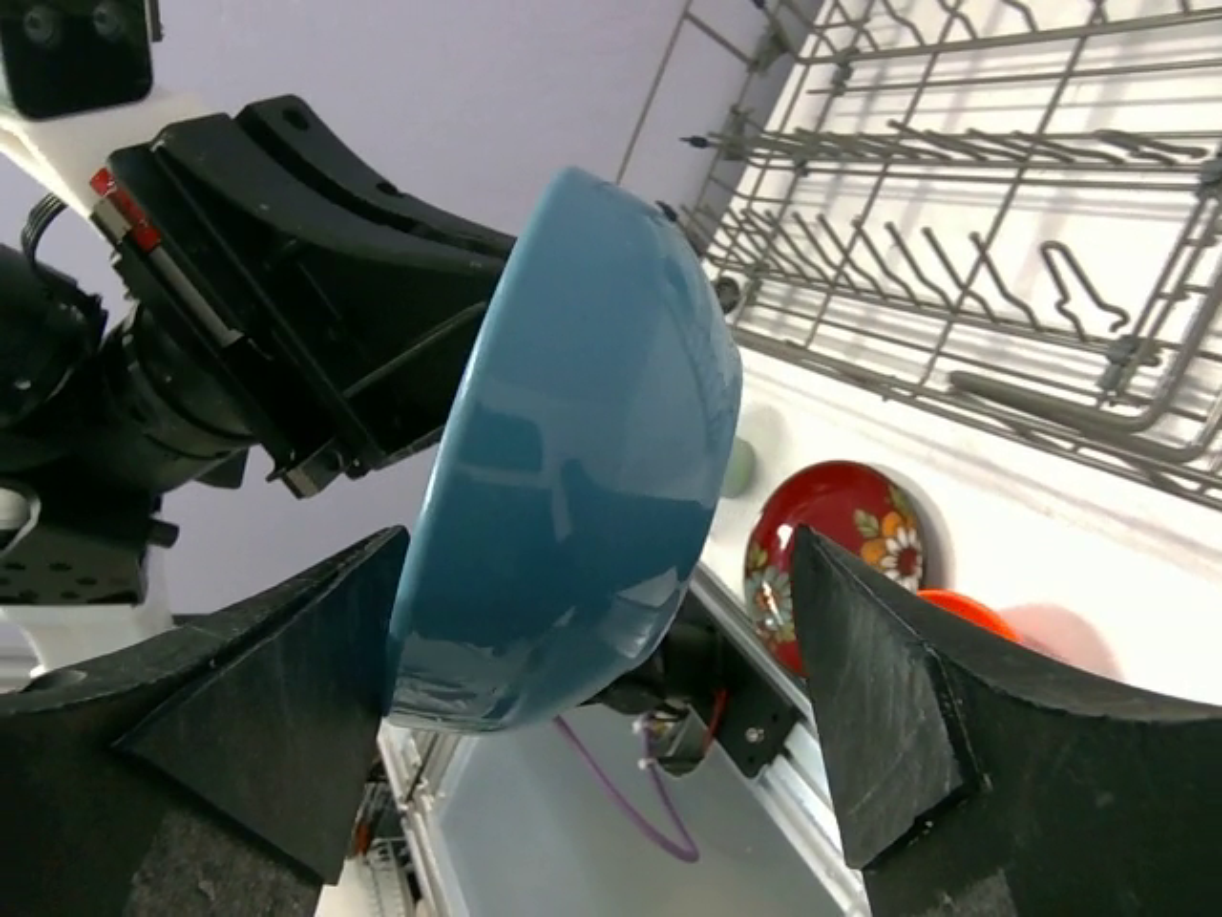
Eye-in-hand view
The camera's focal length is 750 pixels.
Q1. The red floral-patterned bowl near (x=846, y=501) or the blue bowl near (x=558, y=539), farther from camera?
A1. the red floral-patterned bowl

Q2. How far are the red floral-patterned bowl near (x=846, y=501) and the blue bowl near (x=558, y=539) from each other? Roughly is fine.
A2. 0.48 m

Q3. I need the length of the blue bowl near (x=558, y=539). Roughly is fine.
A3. 0.09 m

